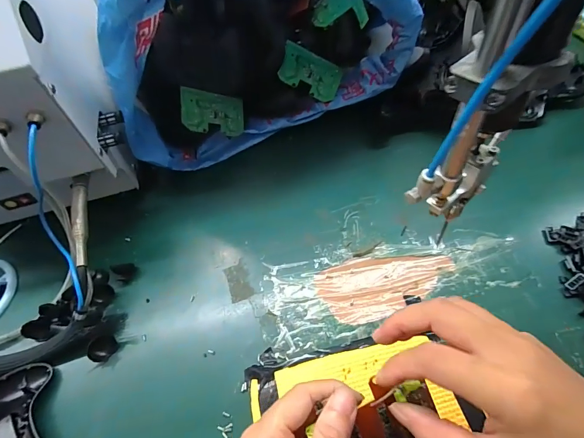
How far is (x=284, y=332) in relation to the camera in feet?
1.121

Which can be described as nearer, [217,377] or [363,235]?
[217,377]

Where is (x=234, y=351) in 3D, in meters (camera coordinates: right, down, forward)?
(-0.057, 0.133, 0.335)

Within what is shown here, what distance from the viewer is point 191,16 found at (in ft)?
1.487

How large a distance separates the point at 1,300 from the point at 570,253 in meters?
0.646

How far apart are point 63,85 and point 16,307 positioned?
273 mm

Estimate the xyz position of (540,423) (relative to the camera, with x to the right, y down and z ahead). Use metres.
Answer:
(0.108, 0.089, 0.145)

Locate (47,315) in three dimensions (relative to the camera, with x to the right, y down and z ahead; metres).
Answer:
(-0.266, 0.105, 0.364)

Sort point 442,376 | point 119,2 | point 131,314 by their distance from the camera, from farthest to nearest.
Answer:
point 131,314
point 119,2
point 442,376

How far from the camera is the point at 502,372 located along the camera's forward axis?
0.513 feet

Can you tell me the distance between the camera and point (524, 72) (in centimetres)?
14.4

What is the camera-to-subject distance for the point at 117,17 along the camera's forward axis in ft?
1.042

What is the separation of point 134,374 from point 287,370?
155 millimetres

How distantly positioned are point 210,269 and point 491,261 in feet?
1.045

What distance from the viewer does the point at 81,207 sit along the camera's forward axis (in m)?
0.368

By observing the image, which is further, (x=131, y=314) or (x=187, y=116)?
(x=187, y=116)

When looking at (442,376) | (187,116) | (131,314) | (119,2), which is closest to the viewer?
(442,376)

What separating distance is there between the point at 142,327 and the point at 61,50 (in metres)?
0.301

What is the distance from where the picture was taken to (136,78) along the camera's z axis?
365mm

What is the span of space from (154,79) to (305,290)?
0.350m

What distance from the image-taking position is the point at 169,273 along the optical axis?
15.64 inches

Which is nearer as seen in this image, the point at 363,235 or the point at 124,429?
the point at 124,429

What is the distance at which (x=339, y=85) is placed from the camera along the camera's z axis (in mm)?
486
